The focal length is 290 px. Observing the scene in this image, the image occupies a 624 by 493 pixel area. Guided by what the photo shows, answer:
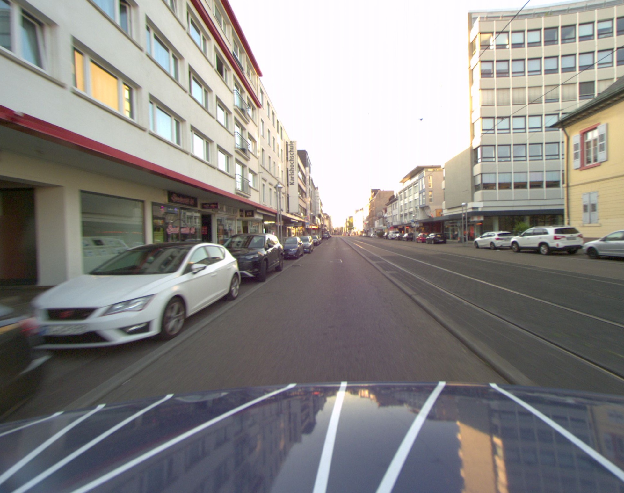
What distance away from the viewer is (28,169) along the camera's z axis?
280 inches

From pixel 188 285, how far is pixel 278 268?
7163mm

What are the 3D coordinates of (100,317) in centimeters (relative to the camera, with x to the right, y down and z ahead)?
(-261, 88, 401)

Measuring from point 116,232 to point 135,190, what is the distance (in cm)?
180

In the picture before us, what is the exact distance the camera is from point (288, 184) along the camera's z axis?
40.6 meters

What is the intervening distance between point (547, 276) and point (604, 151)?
45.1 feet

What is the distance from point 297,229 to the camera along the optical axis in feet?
158

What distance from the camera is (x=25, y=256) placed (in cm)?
899

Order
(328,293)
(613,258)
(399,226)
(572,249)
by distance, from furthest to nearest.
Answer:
1. (399,226)
2. (572,249)
3. (613,258)
4. (328,293)

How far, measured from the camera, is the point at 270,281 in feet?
35.3

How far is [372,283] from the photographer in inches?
366

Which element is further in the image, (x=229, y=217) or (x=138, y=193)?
(x=229, y=217)

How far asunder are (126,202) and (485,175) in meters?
33.7

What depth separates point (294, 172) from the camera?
131ft

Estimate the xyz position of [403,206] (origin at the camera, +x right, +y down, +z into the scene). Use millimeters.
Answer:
(22847, -9873, 68688)

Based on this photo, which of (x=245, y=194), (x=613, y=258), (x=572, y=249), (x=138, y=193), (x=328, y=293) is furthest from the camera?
(x=245, y=194)

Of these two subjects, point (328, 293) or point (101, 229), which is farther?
point (101, 229)

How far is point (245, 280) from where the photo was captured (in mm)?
9205

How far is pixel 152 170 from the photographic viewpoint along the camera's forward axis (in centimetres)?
856

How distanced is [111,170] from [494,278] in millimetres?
11223

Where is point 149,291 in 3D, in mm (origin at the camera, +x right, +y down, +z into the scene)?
(-2361, 656, 4630)

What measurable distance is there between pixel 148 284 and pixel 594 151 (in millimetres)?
24392

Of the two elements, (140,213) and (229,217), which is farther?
(229,217)
